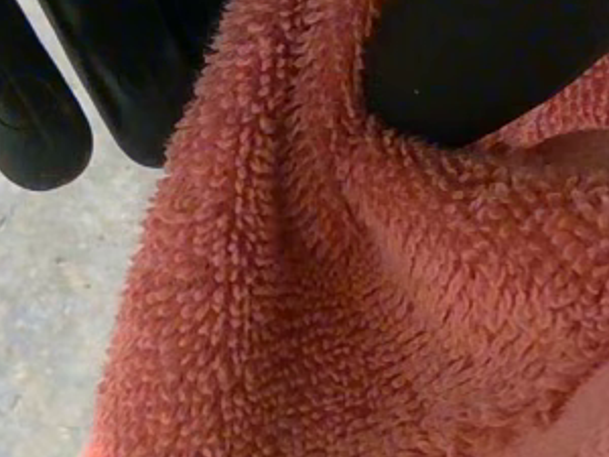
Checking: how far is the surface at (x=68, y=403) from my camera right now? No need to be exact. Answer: 599 millimetres from the camera.
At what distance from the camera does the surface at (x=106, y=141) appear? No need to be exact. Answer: That's 610 millimetres.
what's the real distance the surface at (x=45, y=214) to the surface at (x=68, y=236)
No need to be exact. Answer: Looks like 24 millimetres.
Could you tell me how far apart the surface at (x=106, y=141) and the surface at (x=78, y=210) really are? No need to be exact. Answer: Just about 58 millimetres.
